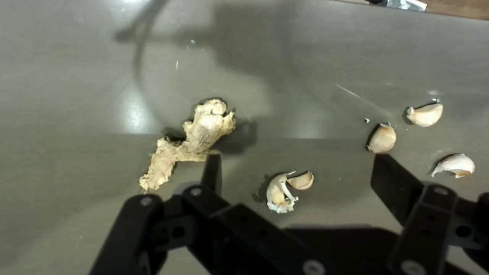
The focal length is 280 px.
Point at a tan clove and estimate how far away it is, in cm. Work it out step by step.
Location: (383, 138)
Edges: (376, 153), (390, 125)
Span in the image = sqrt((390 - 376)^2 + (153 - 125)^2) = 31 px
Physical span ≈ 2.9 cm
Distance = focal length * physical span / span in the image = 280 * 2.9 / 31 = 26.2 cm
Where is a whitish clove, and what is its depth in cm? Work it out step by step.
Location: (455, 165)
Edges: (452, 153), (452, 173)
Span in the image = 173 - 153 = 20 px
Physical span ≈ 2.0 cm
Distance = focal length * physical span / span in the image = 280 * 2.0 / 20 = 28.0 cm
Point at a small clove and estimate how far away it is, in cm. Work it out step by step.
Location: (301, 180)
Edges: (291, 185), (313, 177)
Span in the image = sqrt((313 - 291)^2 + (185 - 177)^2) = 23 px
Physical span ≈ 2.3 cm
Distance = focal length * physical span / span in the image = 280 * 2.3 / 23 = 28.0 cm
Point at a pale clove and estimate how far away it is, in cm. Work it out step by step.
Location: (425, 115)
Edges: (408, 119), (443, 110)
Span in the image = sqrt((443 - 408)^2 + (119 - 110)^2) = 36 px
Physical span ≈ 3.4 cm
Distance = focal length * physical span / span in the image = 280 * 3.4 / 36 = 26.4 cm
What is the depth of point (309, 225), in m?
0.303
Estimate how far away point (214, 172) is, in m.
0.133
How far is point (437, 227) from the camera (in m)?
0.087
